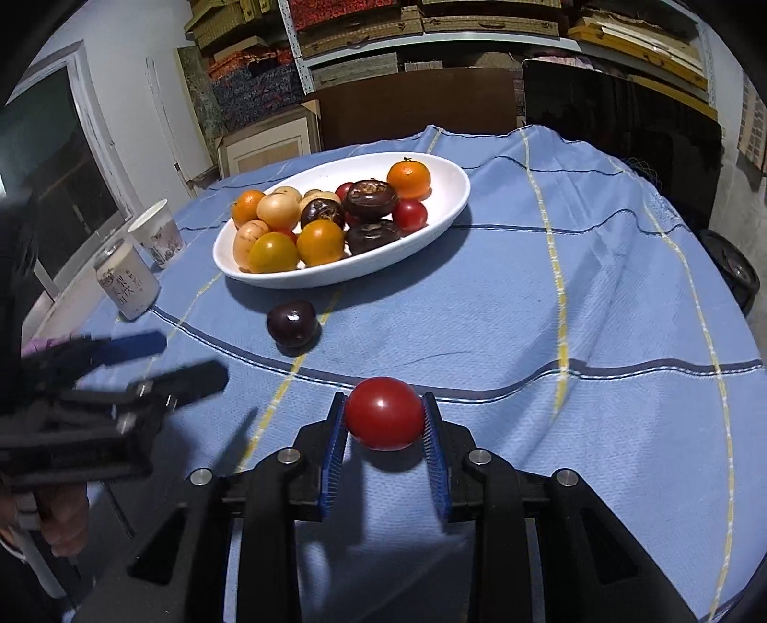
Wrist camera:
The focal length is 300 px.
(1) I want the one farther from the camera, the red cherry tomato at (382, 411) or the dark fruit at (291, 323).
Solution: the dark fruit
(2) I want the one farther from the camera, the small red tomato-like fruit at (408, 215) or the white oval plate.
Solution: the white oval plate
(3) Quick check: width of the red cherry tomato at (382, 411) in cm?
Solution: 2.9cm
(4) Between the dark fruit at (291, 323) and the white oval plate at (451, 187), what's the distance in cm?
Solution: 19.9cm
